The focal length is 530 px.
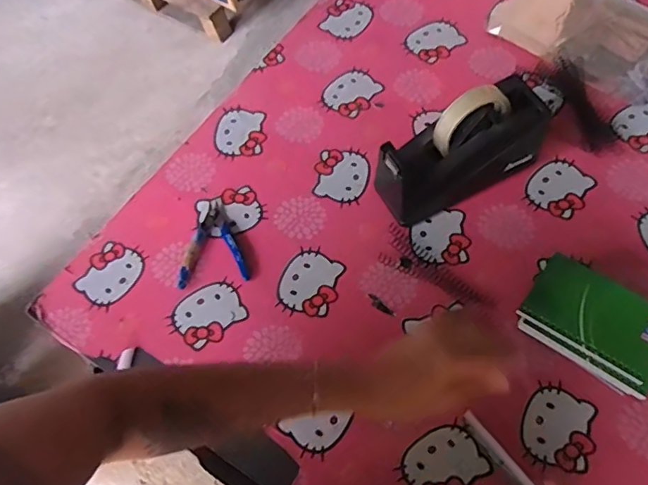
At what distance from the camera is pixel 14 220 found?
6.637 ft

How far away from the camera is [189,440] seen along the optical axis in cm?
44.4

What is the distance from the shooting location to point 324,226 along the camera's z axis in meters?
0.69

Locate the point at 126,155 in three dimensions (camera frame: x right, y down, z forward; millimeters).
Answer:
(-713, -310, 2046)

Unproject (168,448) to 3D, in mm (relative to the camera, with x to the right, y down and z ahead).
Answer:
(-130, 174, 446)

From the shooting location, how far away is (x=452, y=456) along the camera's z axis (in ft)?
1.73

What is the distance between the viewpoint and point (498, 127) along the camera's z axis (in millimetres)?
616

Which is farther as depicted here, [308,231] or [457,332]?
[308,231]

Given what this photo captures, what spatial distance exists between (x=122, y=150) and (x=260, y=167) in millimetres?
1457

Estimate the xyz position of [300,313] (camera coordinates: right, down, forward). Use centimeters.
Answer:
(-2.8, 8.6, 63.5)

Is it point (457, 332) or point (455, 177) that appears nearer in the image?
point (457, 332)

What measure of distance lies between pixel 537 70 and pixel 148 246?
0.59 meters

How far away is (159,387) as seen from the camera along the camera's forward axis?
431 mm

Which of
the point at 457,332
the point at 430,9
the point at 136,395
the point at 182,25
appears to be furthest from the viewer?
the point at 182,25

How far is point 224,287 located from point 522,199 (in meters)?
0.39

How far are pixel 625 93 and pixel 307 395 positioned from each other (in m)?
0.62

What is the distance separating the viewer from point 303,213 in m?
0.71

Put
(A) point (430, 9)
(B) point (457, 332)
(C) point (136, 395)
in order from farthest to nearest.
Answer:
(A) point (430, 9) → (B) point (457, 332) → (C) point (136, 395)

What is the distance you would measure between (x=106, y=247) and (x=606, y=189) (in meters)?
0.65

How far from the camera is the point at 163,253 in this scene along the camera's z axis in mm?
703

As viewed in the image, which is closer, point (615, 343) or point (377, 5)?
point (615, 343)

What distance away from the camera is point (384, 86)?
0.80 meters

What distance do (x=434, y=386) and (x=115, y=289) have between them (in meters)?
0.43
